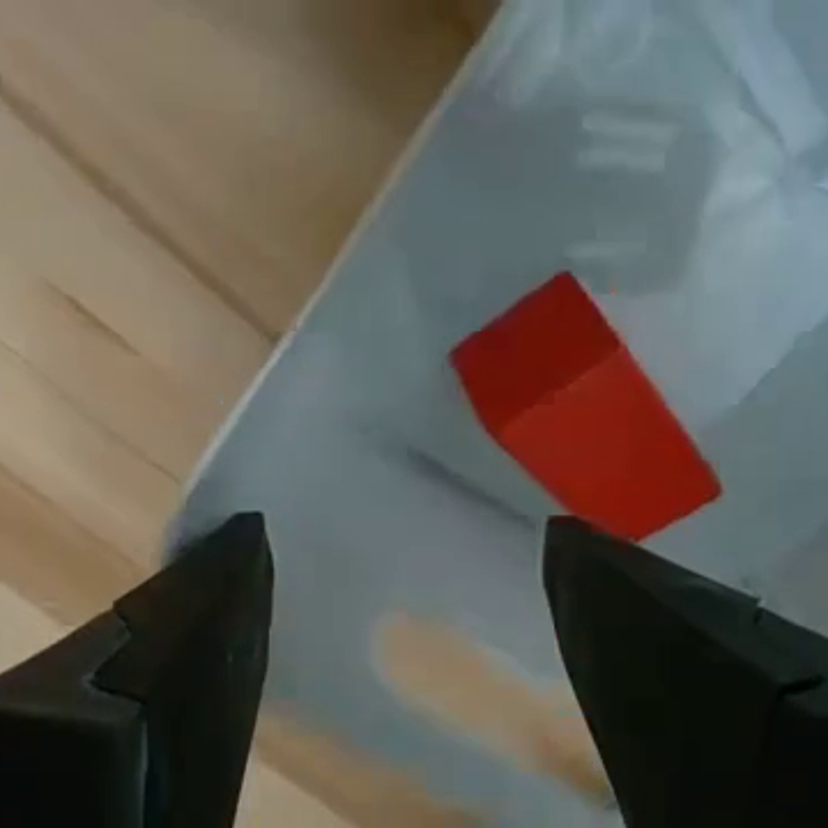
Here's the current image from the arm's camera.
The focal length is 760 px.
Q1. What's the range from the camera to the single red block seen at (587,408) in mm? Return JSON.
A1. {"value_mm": 136}

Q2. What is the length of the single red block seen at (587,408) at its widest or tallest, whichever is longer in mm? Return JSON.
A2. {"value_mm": 53}

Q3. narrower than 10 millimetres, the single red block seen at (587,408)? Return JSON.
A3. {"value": false}

